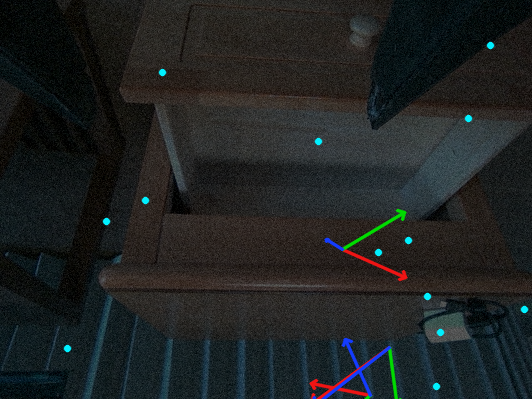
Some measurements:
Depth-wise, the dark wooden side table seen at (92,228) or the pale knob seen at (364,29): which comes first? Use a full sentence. Of the two, the dark wooden side table seen at (92,228) and the pale knob seen at (364,29), the one nearest the camera is the pale knob.
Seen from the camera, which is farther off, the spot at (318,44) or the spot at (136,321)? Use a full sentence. When the spot at (318,44) and the spot at (136,321) are compared by camera distance, the farther is the spot at (136,321).
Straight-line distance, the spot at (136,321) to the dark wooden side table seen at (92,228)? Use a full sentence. From the spot at (136,321) to the dark wooden side table seen at (92,228) it is 90.7 cm.
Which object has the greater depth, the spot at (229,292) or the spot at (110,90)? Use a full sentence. Seen from the camera, of the spot at (229,292) and the spot at (110,90) the further one is the spot at (110,90).
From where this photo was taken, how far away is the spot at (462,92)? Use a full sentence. In camera coordinates, the spot at (462,92) has a depth of 25.9 cm.
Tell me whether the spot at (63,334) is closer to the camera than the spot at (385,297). no
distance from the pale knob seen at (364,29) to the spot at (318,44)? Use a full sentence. The Euclidean distance from the pale knob seen at (364,29) to the spot at (318,44) measures 3.7 cm.
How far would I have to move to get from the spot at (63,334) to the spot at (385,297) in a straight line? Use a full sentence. The direct distance between the spot at (63,334) and the spot at (385,297) works out to 150.5 cm.
